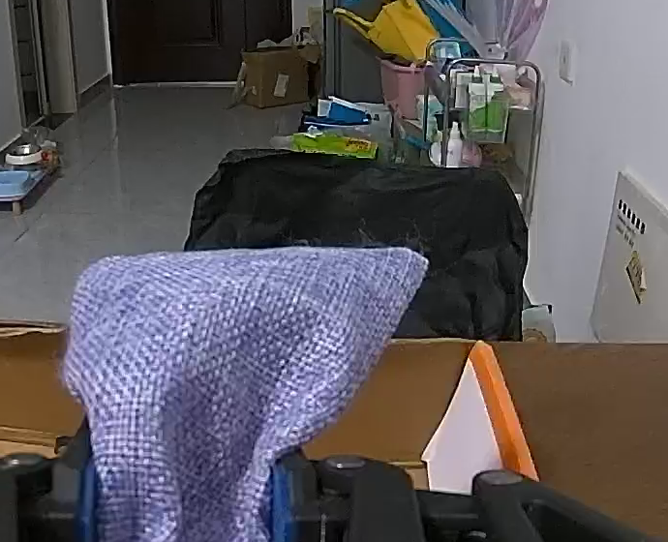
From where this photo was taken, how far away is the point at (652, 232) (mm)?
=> That's 1133 mm.
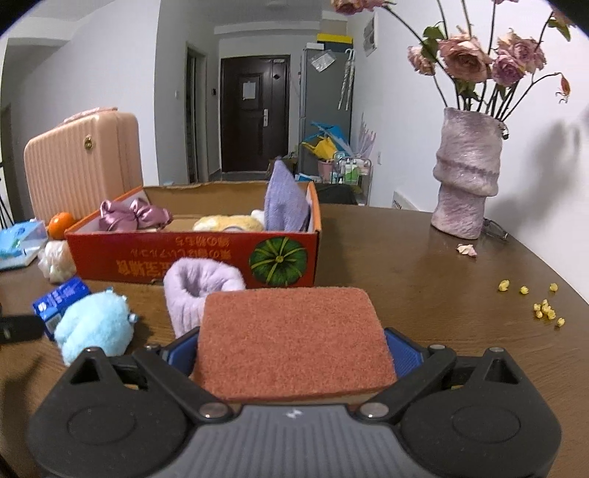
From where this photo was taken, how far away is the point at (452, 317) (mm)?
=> That's 259 mm.
